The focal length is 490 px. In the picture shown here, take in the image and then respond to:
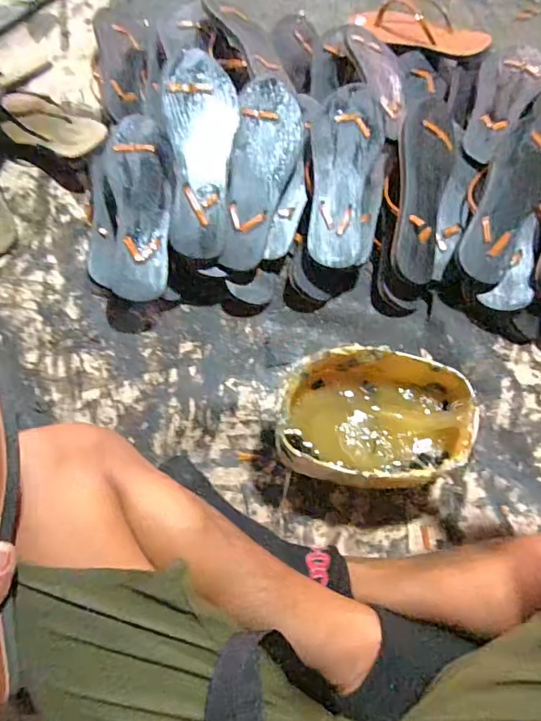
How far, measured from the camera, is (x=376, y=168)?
0.620 meters

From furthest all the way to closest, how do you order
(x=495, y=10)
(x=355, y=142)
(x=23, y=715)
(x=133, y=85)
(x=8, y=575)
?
1. (x=495, y=10)
2. (x=133, y=85)
3. (x=355, y=142)
4. (x=23, y=715)
5. (x=8, y=575)

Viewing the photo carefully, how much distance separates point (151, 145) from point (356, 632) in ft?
1.945

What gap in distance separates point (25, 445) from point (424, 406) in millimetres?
392

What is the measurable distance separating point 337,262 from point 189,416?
0.259 m

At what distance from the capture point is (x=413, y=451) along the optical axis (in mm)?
529

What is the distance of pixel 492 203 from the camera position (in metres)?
0.580

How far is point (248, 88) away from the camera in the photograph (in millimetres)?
587

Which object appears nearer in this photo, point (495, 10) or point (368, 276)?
point (368, 276)

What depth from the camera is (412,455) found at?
52.8 cm

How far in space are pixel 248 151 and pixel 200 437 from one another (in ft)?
1.160

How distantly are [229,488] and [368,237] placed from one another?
13.74 inches

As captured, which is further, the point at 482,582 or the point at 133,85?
the point at 133,85

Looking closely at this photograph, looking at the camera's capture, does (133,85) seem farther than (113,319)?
Yes

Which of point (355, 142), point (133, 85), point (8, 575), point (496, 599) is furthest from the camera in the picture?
point (133, 85)

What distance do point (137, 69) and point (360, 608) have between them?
2.536ft

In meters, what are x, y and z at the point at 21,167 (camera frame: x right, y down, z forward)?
(-0.364, -0.282, 0.709)

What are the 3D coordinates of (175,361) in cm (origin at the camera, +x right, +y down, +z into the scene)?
(-12.0, 0.2, 61.4)

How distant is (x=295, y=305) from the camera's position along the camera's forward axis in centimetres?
64.0

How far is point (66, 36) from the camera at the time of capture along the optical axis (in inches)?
31.31

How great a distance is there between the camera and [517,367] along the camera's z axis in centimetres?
60.8

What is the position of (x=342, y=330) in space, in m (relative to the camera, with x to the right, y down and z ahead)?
(0.095, -0.040, 0.635)

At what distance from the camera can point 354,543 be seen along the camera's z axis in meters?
0.555
